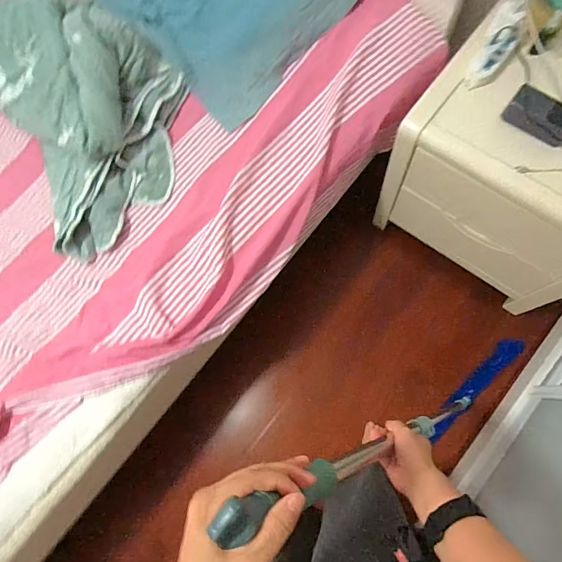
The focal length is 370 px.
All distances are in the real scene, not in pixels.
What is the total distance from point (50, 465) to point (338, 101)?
1.010 metres

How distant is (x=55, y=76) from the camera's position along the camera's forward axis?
82.8cm

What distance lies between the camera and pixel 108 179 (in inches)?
33.70

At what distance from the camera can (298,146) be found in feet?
2.853

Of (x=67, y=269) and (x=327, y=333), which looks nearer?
(x=67, y=269)

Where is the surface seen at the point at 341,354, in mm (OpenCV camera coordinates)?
(215, 263, 1303)

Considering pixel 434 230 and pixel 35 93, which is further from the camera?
pixel 434 230

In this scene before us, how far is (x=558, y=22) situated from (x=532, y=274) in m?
0.651

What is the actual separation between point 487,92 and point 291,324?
819 mm

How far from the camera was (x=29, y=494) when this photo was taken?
76.3 centimetres

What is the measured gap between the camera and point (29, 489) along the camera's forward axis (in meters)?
0.765

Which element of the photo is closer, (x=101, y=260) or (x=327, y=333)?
(x=101, y=260)

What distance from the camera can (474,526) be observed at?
0.366 meters

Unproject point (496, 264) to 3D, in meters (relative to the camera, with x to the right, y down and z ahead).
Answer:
(0.700, -0.047, 1.219)

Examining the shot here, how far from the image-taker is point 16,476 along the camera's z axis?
76.6 cm

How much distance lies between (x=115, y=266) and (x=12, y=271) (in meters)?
0.277

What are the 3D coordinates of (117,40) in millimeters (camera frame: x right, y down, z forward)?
(-356, -517, 859)

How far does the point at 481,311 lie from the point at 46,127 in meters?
1.335

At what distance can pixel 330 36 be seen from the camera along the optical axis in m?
0.933

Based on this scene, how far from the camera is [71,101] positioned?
82.6 centimetres

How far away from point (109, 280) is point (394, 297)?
3.020ft
